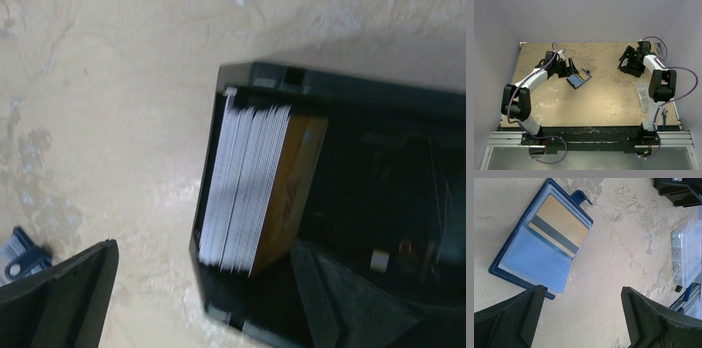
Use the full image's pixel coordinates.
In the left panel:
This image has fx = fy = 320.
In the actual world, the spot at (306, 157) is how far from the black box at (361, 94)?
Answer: 0.064 metres
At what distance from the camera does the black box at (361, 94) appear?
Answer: 0.112 metres
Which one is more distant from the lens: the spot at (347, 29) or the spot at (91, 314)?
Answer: The spot at (347, 29)
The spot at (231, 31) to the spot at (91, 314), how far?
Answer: 0.179 metres
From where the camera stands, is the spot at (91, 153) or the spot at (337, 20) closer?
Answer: The spot at (337, 20)
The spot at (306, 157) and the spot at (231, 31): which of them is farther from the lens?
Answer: The spot at (231, 31)
